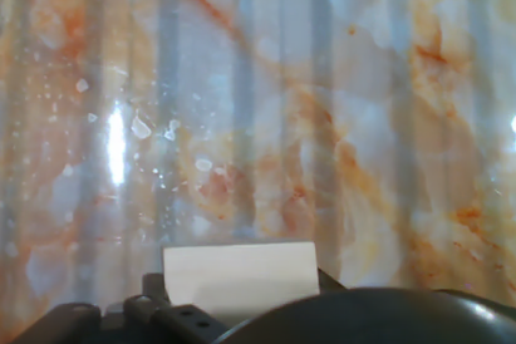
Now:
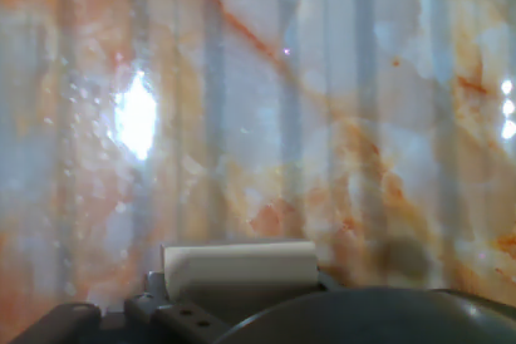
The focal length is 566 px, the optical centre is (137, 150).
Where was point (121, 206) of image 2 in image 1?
[68, 169]
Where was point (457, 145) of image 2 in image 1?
[414, 114]
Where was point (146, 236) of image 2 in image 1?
[92, 200]
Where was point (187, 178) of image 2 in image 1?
[137, 143]
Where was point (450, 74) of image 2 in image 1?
[407, 43]
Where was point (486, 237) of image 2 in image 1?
[445, 210]
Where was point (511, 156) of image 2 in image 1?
[471, 126]
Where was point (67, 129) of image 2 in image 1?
[18, 92]
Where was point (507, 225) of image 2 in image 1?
[468, 197]
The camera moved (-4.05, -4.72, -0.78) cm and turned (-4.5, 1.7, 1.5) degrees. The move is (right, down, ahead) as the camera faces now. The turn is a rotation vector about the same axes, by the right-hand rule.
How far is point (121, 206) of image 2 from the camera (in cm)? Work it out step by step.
Same point in image 1: (68, 169)
Lens distortion: small
With the camera's turn undone = (68, 169) rotated by (4.5, -1.7, -1.5) degrees = (51, 127)
Disparity in y = 127 - 206 = -79 px
Pixels from centre = 127 - 150 = -23 px
Depth = (focal length * move down - pixels from centre * move ahead) / disparity = (566 * (-4.72) - (-23) * (-0.78)) / (-79) = (-2671.52 - 17.94) / (-79) = -2689.46 / (-79) = 34.0 cm
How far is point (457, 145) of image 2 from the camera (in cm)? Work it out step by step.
Same point in image 1: (414, 114)
Lens distortion: small
With the camera's turn undone = (414, 114) rotated by (4.5, -1.7, -1.5) degrees = (394, 63)
Disparity in y = 63 - 145 = -82 px
Pixels from centre = 63 - 150 = -87 px
Depth = (focal length * move down - pixels from centre * move ahead) / disparity = (566 * (-4.72) - (-87) * (-0.78)) / (-82) = (-2671.52 - 67.86) / (-82) = -2739.38 / (-82) = 33.4 cm
